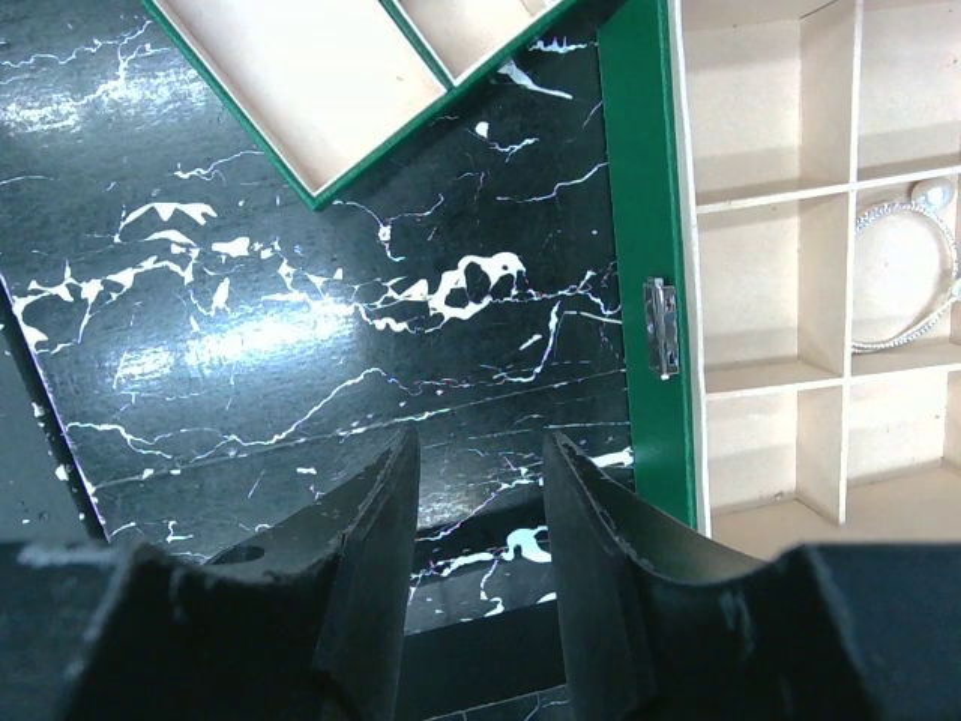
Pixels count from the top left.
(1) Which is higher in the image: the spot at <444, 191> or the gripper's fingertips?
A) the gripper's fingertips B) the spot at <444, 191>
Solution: B)
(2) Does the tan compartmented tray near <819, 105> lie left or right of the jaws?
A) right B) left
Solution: A)
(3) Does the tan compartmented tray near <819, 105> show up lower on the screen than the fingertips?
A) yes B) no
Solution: B)
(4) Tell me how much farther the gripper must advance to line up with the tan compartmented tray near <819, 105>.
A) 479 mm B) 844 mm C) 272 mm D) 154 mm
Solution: D)
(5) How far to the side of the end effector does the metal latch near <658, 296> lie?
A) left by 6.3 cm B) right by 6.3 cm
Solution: B)
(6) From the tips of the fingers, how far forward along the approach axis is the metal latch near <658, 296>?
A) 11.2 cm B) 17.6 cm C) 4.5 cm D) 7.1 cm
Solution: D)
